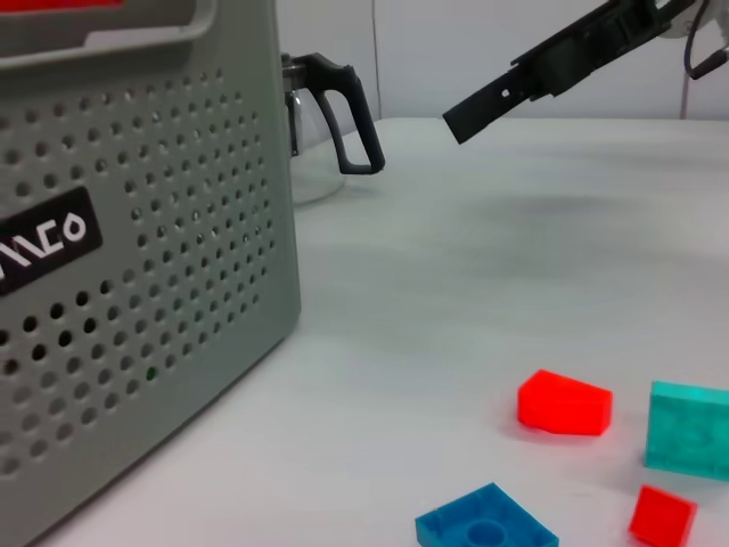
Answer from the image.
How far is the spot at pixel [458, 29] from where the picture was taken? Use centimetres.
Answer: 89.1 cm
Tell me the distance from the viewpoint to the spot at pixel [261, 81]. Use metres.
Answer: 0.315 m
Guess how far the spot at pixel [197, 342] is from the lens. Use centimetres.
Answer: 29.3 cm
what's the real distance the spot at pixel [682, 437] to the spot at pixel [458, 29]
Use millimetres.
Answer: 743 mm
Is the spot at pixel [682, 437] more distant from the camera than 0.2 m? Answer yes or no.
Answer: yes
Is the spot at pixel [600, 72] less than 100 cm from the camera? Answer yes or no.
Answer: yes
